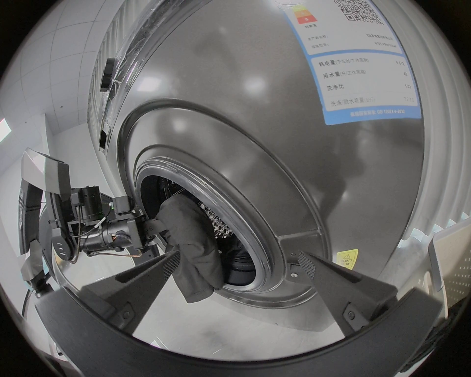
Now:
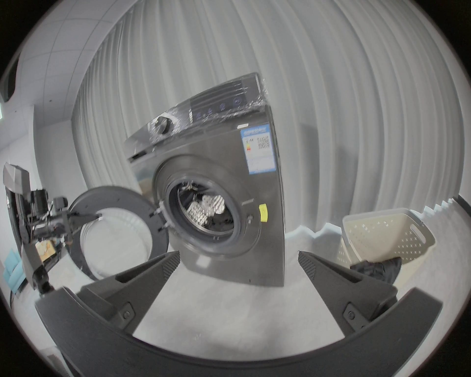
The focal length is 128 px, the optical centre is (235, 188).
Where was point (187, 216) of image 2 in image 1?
hidden
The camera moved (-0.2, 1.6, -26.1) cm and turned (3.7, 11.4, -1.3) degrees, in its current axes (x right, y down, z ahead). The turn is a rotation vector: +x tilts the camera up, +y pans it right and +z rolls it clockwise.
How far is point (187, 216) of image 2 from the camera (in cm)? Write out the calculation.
Match in image 1: hidden, so can't triangulate
Estimated depth ~ 58.8 cm
